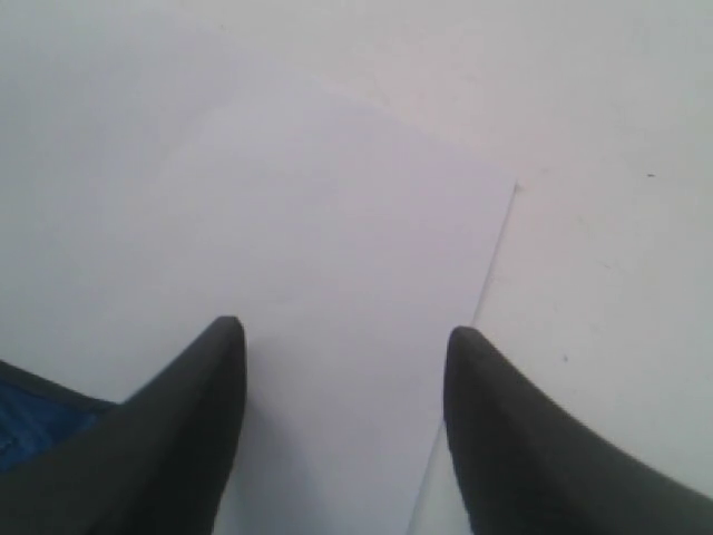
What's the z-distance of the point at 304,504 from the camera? 12.4 centimeters
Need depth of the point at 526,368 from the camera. 14.3 centimeters
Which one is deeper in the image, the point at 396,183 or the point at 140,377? The point at 396,183
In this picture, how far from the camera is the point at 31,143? 14.1 centimeters
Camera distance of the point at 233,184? 14.6 centimeters
